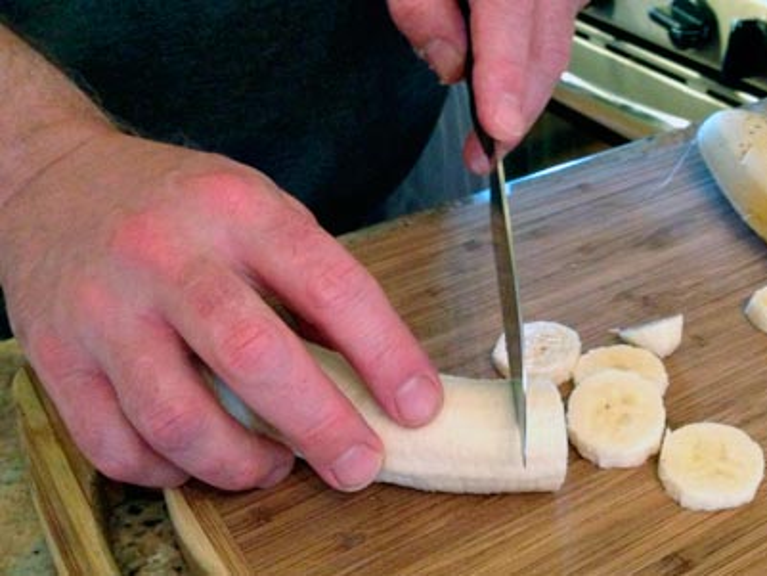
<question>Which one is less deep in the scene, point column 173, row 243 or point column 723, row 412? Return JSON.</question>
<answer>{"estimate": "point column 173, row 243"}</answer>
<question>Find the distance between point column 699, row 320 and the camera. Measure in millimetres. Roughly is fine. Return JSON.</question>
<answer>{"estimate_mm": 548}</answer>
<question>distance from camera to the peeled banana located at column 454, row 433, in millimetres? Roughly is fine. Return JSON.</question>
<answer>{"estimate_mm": 472}</answer>
